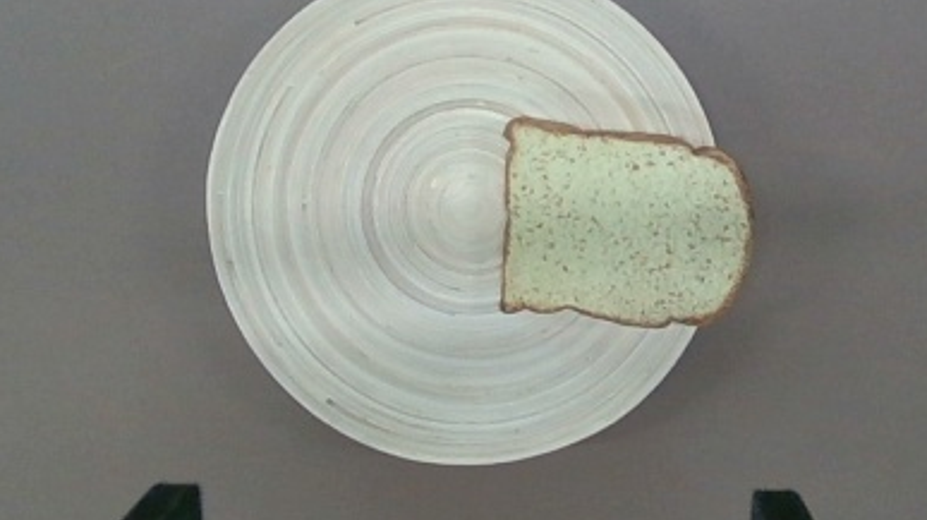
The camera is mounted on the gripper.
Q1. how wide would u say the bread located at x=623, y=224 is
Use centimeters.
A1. Approximately 14.0 centimeters

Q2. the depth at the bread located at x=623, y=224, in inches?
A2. Approximately 20.8 inches

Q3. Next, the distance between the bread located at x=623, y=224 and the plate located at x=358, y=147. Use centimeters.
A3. Approximately 16.4 centimeters

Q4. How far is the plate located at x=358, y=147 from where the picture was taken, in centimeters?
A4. Approximately 55.5 centimeters

